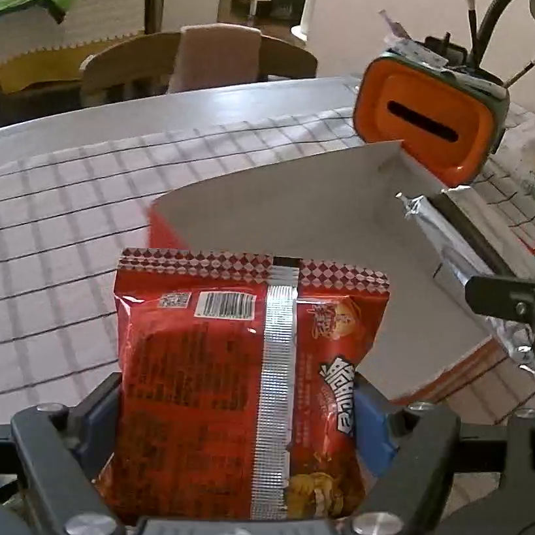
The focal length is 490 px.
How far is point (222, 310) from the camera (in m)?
0.143
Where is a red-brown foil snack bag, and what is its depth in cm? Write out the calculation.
Pixel: (242, 353)
Edge pixels: (122, 383), (353, 399)
Apparent size = sqrt((353 - 122)**2 + (399 - 383)**2) = 232 px
True size ~ 6.3 cm
Depth = focal length * true size / apparent size = 490 * 6.3 / 232 = 13.3 cm
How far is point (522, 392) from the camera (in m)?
0.401
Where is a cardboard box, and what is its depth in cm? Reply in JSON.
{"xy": [332, 206], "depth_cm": 48.1}
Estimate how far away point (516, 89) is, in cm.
84.2
